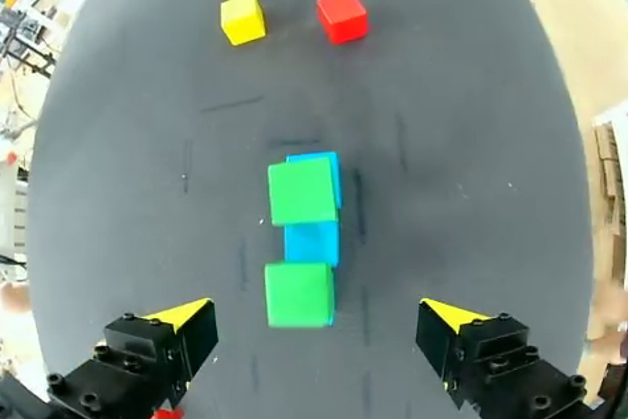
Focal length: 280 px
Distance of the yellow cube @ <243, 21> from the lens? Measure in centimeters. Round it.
18 cm
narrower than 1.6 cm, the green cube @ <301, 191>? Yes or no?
No
